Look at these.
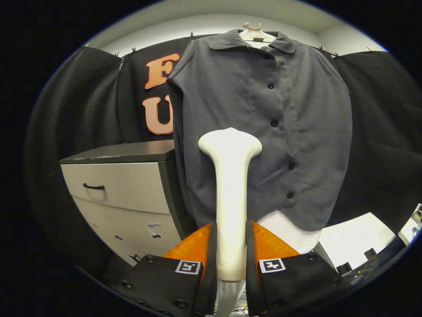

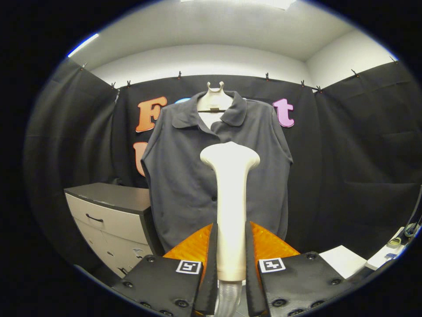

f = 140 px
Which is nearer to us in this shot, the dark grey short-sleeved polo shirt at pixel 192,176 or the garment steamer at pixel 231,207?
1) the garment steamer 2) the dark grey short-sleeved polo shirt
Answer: 1) the garment steamer
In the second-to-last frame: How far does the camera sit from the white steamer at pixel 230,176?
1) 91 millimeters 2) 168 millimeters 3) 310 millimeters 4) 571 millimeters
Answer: 2) 168 millimeters
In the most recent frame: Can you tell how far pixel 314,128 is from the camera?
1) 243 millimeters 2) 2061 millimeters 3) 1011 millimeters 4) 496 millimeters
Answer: 3) 1011 millimeters
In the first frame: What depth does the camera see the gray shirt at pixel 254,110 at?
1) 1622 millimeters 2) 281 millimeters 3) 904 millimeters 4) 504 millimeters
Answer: 2) 281 millimeters
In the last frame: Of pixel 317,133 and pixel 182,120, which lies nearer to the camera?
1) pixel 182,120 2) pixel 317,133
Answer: 1) pixel 182,120
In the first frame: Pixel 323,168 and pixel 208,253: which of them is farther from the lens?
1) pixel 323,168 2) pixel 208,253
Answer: 1) pixel 323,168
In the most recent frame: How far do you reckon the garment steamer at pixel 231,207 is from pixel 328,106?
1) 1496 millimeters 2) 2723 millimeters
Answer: 1) 1496 millimeters
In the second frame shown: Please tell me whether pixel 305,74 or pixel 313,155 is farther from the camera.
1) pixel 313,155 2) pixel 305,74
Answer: 2) pixel 305,74
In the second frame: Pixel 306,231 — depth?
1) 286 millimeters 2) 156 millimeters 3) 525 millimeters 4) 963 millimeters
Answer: 4) 963 millimeters
